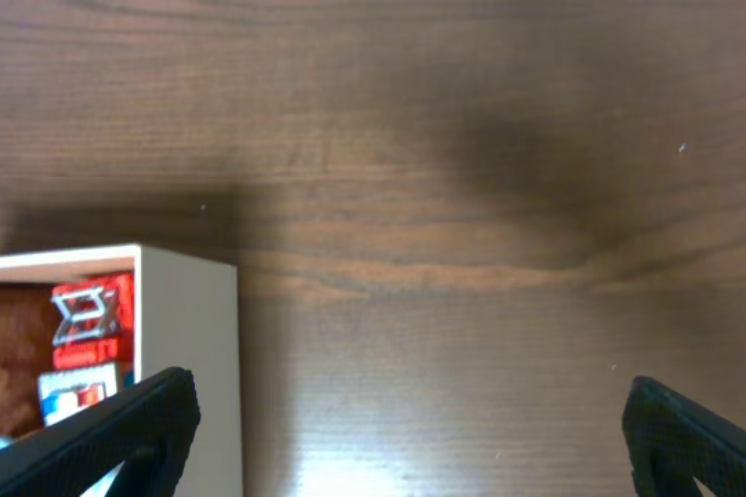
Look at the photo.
How far are the pincers' tips from the brown plush (mm)?
=> 256 mm.
